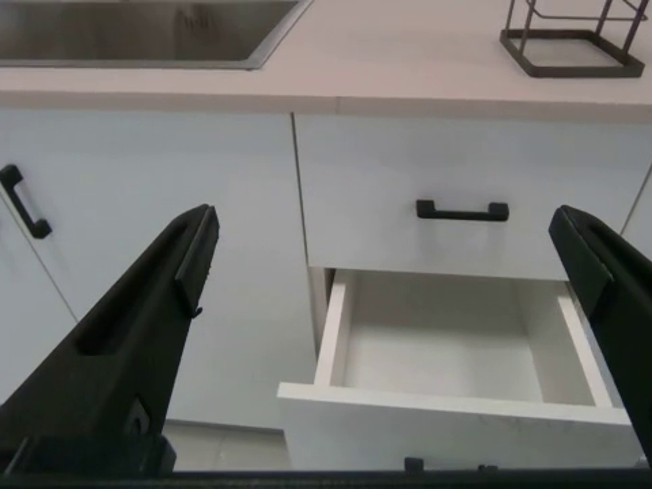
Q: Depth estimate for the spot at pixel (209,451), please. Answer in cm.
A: 92.6 centimeters
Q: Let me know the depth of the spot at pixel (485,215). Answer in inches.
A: 19.4 inches
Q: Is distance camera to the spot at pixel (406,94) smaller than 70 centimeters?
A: Yes
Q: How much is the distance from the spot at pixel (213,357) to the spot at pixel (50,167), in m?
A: 0.362 meters
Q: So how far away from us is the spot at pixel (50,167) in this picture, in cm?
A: 55.9 centimeters
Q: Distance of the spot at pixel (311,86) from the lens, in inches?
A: 18.1 inches
